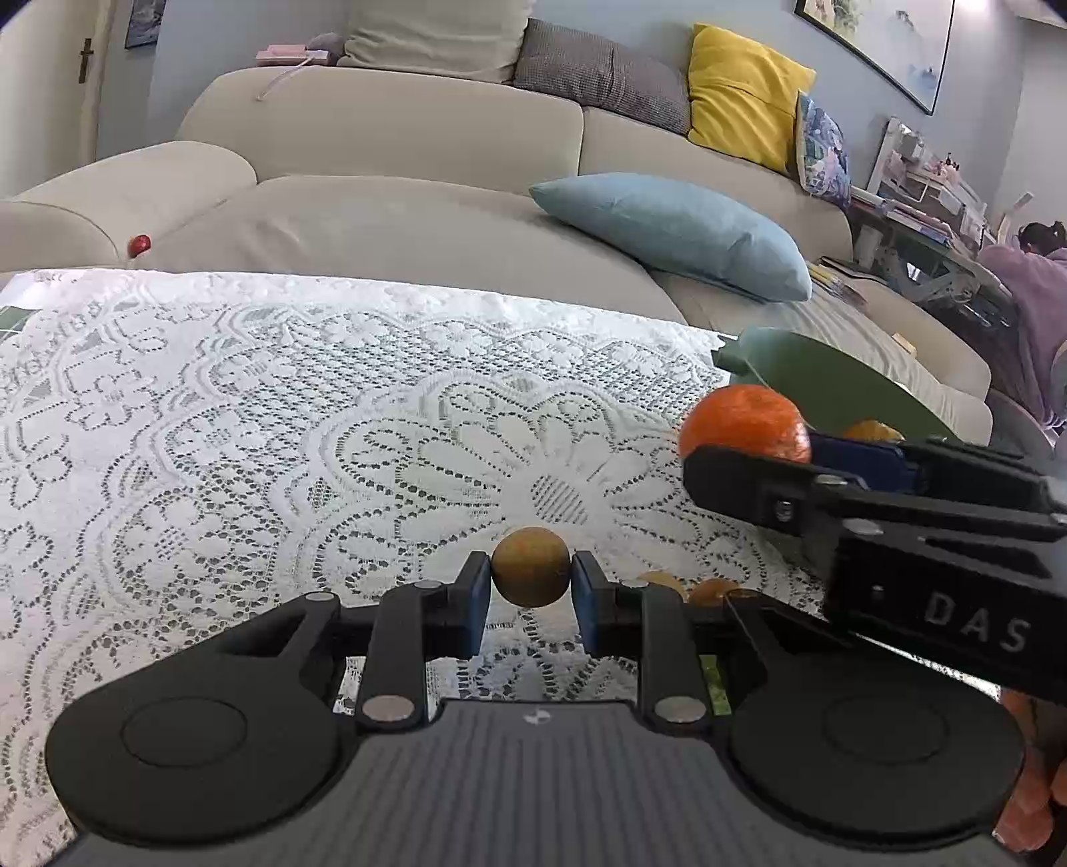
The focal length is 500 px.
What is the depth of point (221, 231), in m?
0.48
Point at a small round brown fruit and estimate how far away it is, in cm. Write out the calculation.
Location: (531, 565)
Opposite edges: (531, 527), (531, 608)
Apparent size = 608 - 527 = 81 px
Actual size ≈ 2.5 cm
Distance = focal length * actual size / apparent size = 500 * 2.5 / 81 = 15.4 cm
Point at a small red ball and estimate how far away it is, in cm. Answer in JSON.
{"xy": [141, 245], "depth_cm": 45.2}
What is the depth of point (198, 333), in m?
0.30
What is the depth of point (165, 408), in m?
0.23
